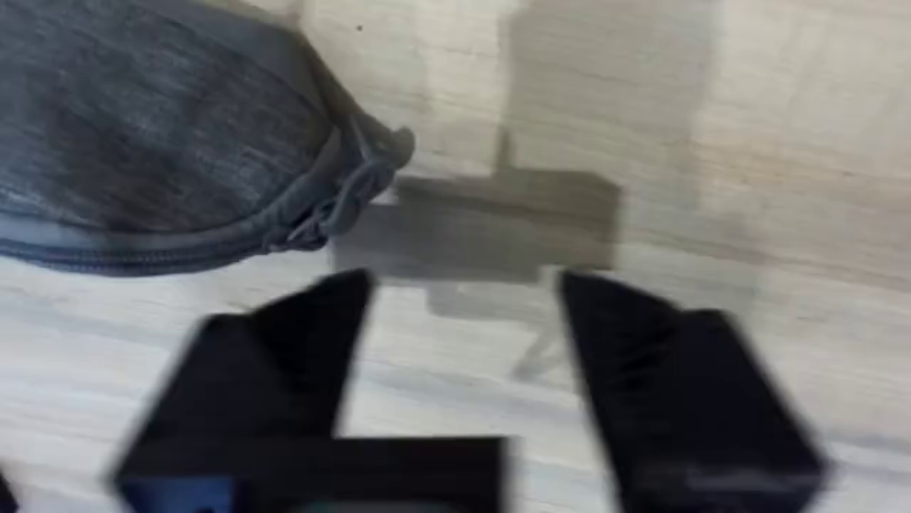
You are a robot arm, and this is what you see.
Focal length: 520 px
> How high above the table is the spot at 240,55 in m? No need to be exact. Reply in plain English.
It's 0.03 metres up.
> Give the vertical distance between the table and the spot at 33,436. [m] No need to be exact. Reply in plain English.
Its height is 0.00 metres.
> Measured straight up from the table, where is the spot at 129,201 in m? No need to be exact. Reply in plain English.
Its height is 0.08 metres.
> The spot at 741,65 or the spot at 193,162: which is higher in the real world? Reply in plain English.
The spot at 193,162 is higher.
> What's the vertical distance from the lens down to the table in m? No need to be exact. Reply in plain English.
The camera is at 0.19 metres.
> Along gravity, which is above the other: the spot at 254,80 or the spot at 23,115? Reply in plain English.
The spot at 23,115 is higher.
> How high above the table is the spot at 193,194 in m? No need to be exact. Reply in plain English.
Its height is 0.07 metres.
